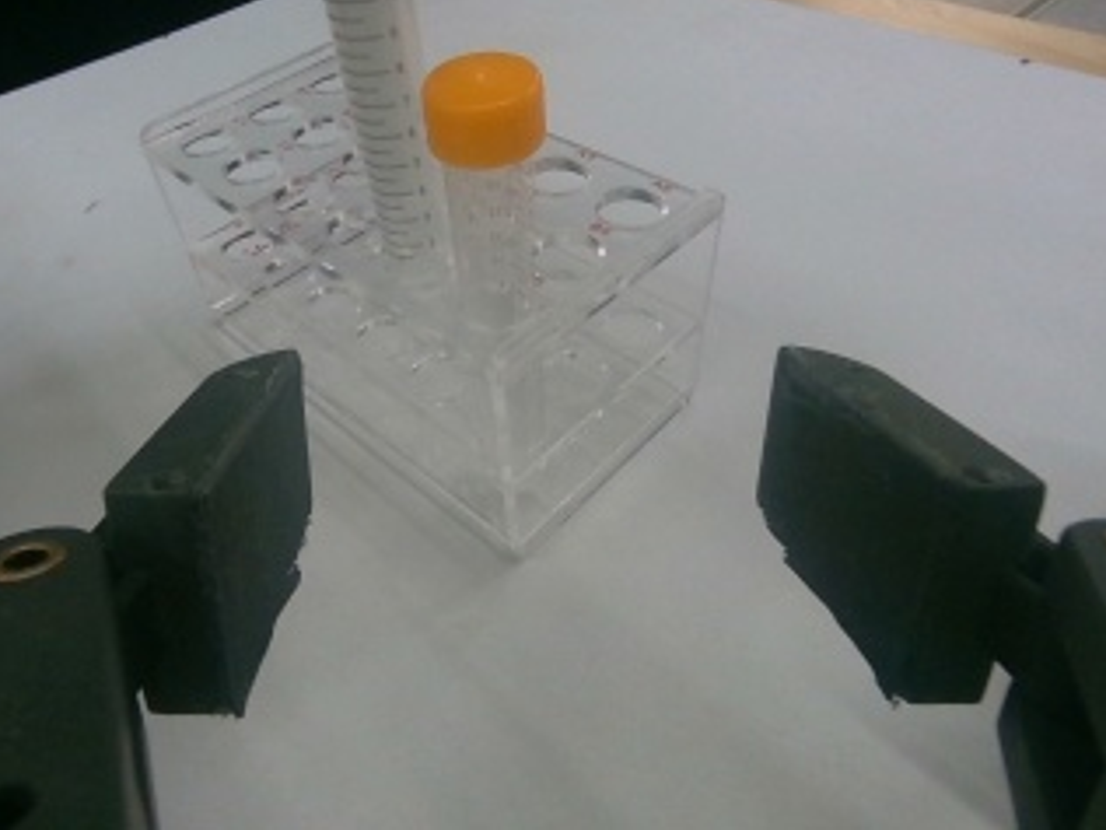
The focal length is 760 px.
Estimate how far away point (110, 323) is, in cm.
28.7
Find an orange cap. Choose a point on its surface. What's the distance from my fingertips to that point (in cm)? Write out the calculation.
Where the fingertips would meet: pixel (542, 453), depth ≈ 11.2 cm
Orange cap: pixel (484, 85), depth ≈ 12.6 cm
Forward = object depth - fingertip depth = 12.6 - 11.2 = 1.4 cm
Right of the fingertips ≈ -0.8 cm
Down from the fingertips ≈ -6.0 cm
Straight-line distance = √(forward² + right² + down²) = √(1.4² + (-0.8)² + (-6.0)²) = 6.2 cm
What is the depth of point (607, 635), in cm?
18.9
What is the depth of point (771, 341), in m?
0.252
